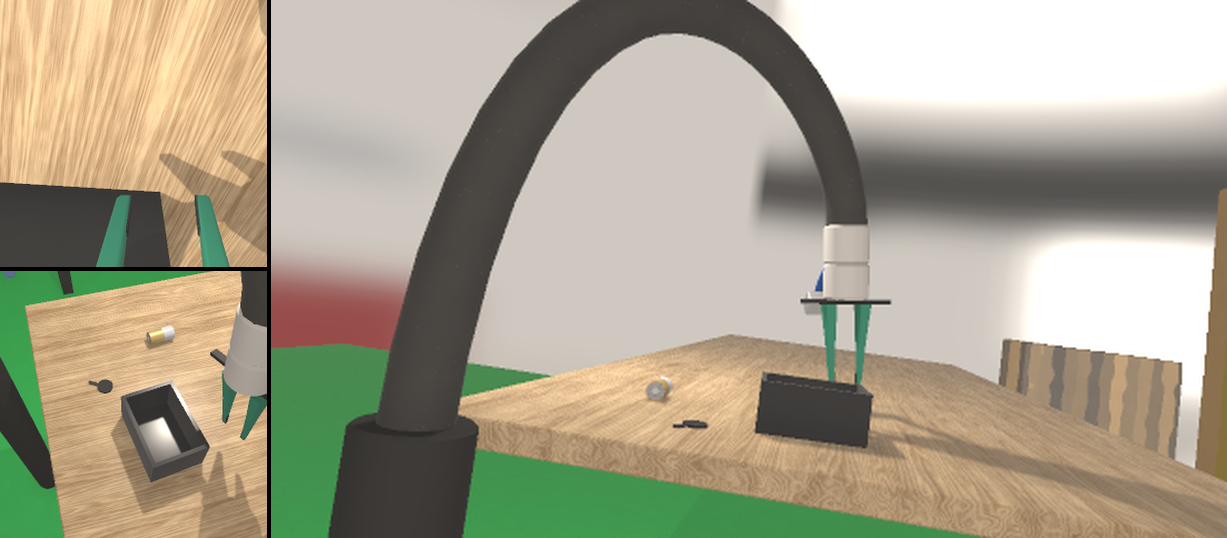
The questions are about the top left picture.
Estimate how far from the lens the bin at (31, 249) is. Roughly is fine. The camera is 16 centimeters from the bin at (31, 249).
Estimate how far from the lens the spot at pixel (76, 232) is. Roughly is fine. The camera is 18 centimeters from the spot at pixel (76, 232).
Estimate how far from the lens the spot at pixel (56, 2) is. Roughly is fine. The camera is 13 centimeters from the spot at pixel (56, 2).
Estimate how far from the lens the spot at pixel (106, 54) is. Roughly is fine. The camera is 15 centimeters from the spot at pixel (106, 54).
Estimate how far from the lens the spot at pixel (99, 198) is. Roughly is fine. The camera is 20 centimeters from the spot at pixel (99, 198).
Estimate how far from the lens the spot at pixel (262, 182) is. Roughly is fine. The camera is 21 centimeters from the spot at pixel (262, 182).
